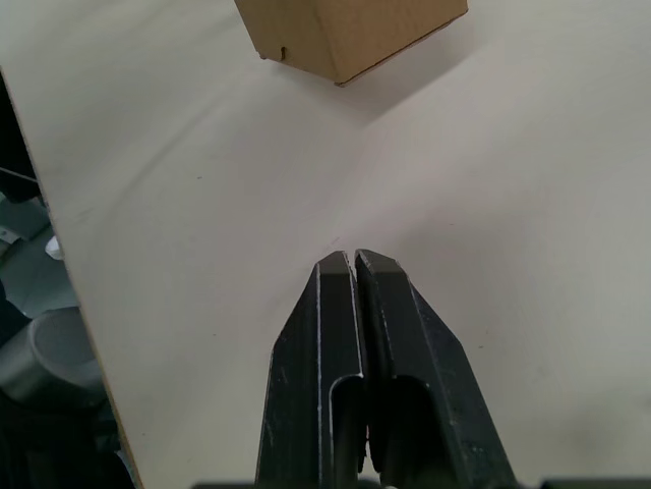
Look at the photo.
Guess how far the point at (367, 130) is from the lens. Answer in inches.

6.5 in

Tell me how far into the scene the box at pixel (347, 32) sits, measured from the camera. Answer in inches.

6.2 in

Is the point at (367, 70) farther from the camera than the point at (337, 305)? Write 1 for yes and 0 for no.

1

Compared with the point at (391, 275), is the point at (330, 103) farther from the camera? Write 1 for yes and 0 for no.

1

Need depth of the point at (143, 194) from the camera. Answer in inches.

7.6 in

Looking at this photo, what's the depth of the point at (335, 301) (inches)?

2.9 in

